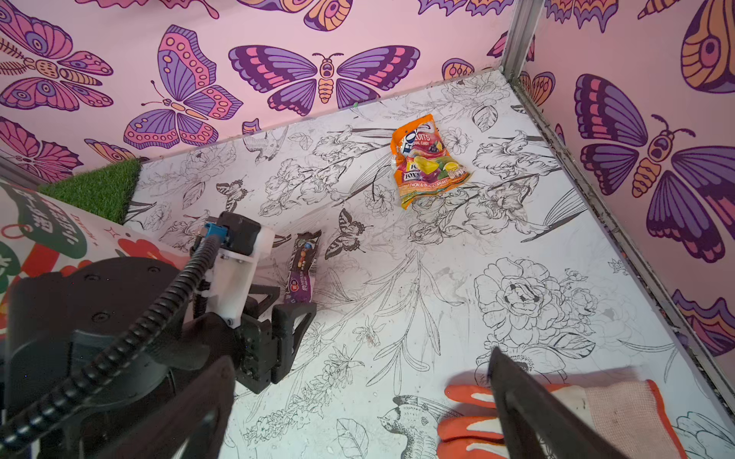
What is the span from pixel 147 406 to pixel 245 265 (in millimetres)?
109

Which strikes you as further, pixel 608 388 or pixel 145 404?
pixel 608 388

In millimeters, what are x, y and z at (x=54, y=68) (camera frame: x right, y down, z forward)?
(-574, -273, 483)

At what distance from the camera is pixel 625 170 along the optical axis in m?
0.371

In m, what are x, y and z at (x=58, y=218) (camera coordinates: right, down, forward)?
(-0.308, -0.006, 0.263)

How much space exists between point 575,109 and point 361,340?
50.0 cm

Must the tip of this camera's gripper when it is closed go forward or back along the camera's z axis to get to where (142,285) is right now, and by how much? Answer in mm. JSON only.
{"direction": "forward", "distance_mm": 54}

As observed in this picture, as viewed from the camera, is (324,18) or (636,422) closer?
(636,422)

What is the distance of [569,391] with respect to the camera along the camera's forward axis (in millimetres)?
265

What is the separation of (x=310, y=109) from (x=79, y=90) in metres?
0.456

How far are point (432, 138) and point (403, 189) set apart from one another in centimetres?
10.5

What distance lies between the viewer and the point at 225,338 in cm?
22.2

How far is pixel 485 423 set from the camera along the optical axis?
0.265 m

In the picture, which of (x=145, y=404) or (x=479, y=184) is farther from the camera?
(x=479, y=184)

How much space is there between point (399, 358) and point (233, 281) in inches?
8.76

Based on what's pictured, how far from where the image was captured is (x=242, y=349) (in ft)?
0.767

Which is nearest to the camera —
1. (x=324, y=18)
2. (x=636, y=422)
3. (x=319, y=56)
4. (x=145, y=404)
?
(x=145, y=404)

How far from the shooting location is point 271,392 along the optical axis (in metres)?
0.343

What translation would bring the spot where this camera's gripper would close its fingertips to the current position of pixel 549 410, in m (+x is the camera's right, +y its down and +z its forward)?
(0.049, -0.005, -0.027)

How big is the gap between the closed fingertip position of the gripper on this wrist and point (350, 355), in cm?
27.5

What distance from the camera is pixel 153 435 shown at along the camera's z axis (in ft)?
0.204

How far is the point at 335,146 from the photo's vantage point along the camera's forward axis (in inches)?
20.97

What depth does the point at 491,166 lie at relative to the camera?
1.438 ft

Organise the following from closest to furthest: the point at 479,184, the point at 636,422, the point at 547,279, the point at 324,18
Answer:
1. the point at 636,422
2. the point at 547,279
3. the point at 479,184
4. the point at 324,18

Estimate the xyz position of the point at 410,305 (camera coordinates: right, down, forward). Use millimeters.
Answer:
(69, 104, 361)

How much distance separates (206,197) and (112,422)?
0.453m

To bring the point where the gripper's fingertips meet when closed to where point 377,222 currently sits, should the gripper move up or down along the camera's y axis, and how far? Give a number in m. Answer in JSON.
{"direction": "up", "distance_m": 0.055}
